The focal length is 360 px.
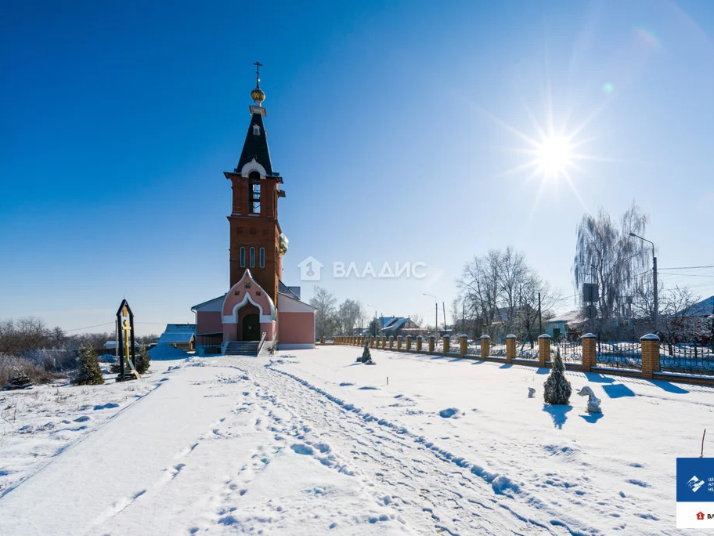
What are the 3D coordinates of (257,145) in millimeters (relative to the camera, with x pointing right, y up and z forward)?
(-8235, 10070, 29636)

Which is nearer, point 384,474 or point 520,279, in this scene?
point 384,474

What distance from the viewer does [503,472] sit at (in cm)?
383

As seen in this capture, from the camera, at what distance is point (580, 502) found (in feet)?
10.4

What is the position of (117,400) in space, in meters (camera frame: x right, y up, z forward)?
(-5.82, -3.24, 8.78)

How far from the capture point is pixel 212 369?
14.8 meters

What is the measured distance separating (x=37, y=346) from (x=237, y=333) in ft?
39.4

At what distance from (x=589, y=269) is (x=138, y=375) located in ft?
103

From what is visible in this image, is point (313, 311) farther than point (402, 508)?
Yes

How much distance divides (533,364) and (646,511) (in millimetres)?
12212

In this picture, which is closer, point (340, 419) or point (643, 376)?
point (340, 419)

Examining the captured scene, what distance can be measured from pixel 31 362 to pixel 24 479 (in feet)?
48.5

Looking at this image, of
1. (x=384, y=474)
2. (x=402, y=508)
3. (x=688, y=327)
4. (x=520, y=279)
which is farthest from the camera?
(x=520, y=279)

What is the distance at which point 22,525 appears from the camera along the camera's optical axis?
2.77 m

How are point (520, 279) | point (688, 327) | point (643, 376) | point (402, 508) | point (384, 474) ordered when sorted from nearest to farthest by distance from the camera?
point (402, 508) → point (384, 474) → point (643, 376) → point (688, 327) → point (520, 279)

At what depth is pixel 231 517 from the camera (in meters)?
2.94

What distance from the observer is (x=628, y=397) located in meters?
7.56

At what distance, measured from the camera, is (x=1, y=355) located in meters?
17.1

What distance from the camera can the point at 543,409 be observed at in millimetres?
6648

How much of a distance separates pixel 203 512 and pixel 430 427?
3.59 m

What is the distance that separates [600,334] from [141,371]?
2895 centimetres

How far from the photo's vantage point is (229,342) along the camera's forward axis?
23.8 m

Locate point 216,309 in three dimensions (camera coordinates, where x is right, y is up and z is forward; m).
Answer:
(-10.90, -3.22, 27.91)
